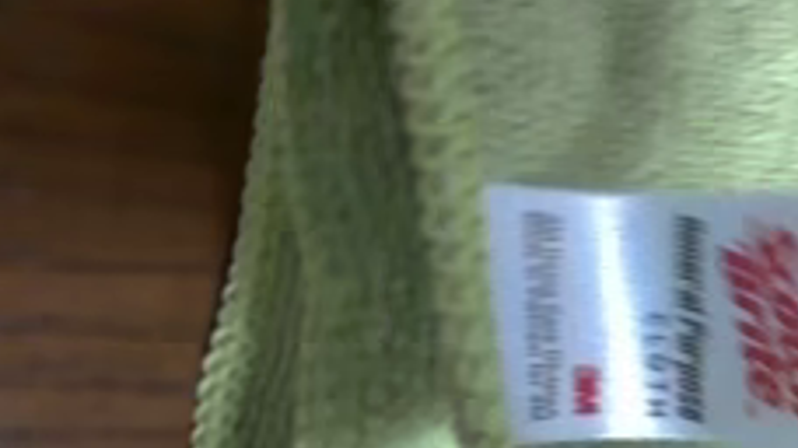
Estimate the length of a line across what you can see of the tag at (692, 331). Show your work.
Real size ≈ 2.7 cm
Opposite edges: (690, 438), (695, 193)
Size in the image = sqrt((695 - 690)^2 + (438 - 193)^2) = 245 px
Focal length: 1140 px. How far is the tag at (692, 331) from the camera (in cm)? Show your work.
Distance = focal length * real size / size in the image = 1140 * 2.7 / 245 = 12.6 cm
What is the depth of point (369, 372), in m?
0.11
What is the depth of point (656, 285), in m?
0.12
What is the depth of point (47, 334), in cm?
12.1
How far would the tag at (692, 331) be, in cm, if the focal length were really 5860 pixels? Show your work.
Distance = focal length * real size / size in the image = 5860 * 2.7 / 245 = 64.6 cm
